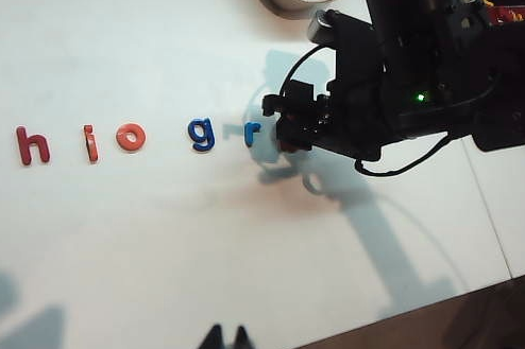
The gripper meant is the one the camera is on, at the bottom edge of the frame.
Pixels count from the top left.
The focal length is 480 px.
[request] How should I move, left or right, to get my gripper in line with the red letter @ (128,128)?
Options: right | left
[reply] left
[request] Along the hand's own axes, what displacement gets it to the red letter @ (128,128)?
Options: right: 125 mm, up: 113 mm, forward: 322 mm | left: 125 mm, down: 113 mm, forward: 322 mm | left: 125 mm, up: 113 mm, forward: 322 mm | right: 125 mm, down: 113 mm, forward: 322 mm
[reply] left: 125 mm, down: 113 mm, forward: 322 mm
